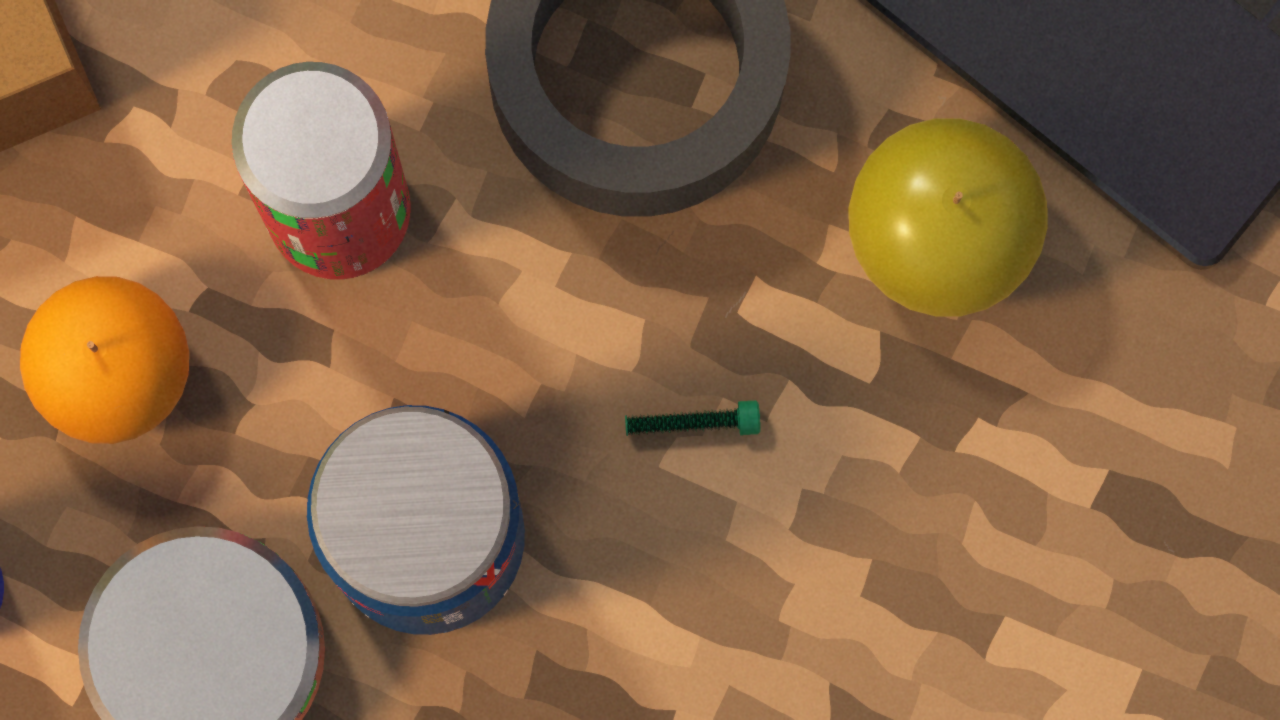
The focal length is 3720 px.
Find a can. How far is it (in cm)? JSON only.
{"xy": [201, 632], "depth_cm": 130.8}
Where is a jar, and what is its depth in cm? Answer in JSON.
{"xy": [417, 519], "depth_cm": 123.4}
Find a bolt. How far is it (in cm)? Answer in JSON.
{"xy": [702, 420], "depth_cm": 134.6}
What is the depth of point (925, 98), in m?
1.373
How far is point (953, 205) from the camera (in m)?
1.301
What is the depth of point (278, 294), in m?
1.361
